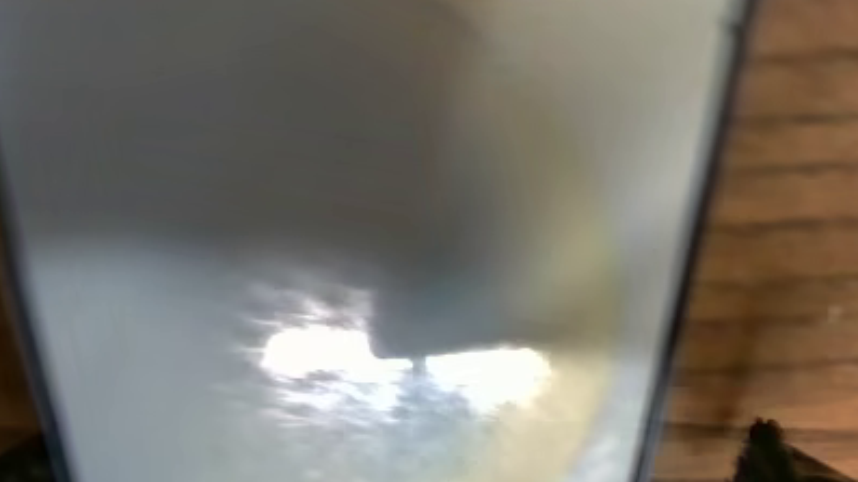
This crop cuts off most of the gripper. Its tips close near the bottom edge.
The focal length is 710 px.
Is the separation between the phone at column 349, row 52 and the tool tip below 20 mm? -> no
